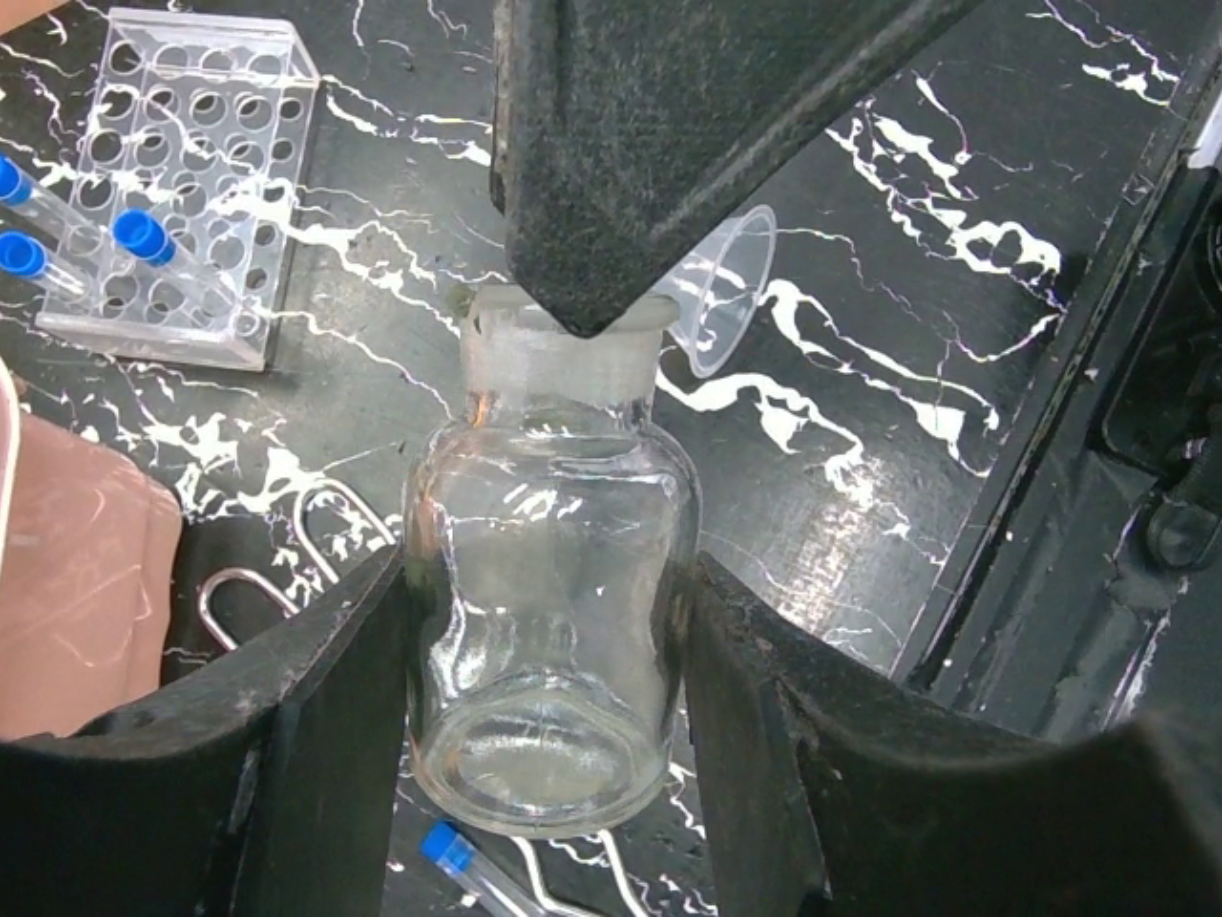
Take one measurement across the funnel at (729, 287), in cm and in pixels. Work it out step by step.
Real size ≈ 5.6 cm
Endpoints: (674, 339), (775, 244)
Apparent size = √((775 - 674)² + (339 - 244)²) = 139 px
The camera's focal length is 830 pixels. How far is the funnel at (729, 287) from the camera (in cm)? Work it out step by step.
Depth = focal length · real size / apparent size = 830 · 5.6 / 139 = 33.4 cm
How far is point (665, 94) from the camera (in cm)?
7.2
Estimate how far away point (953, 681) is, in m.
0.306
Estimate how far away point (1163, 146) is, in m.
0.333
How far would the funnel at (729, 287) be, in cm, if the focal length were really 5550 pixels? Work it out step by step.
Depth = focal length · real size / apparent size = 5550 · 5.6 / 139 = 223.6 cm
